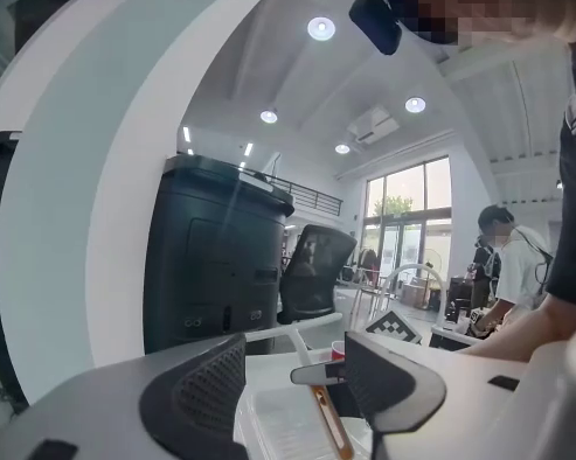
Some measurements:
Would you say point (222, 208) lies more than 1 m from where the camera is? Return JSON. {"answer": false}
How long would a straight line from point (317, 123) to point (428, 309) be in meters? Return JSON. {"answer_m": 6.35}
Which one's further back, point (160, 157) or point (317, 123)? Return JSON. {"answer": "point (317, 123)"}
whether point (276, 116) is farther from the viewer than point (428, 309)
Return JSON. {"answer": true}
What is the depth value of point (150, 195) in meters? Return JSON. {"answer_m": 0.33}
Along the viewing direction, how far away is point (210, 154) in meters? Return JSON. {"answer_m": 6.68}
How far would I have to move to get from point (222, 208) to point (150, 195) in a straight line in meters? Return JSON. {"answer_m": 0.22}
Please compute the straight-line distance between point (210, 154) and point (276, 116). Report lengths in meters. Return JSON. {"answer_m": 3.19}
